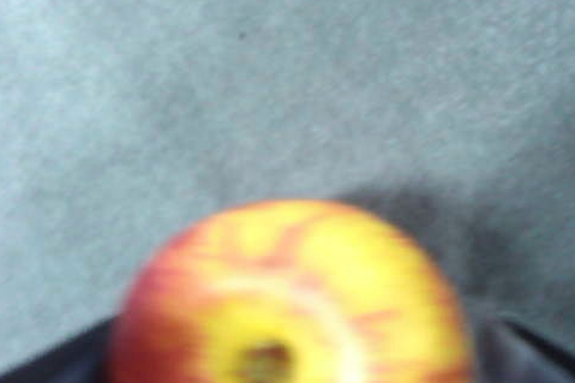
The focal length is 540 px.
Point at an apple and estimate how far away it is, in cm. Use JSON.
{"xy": [291, 336], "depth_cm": 8.8}
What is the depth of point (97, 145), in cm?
16.4
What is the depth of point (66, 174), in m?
0.166
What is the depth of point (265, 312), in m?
0.089
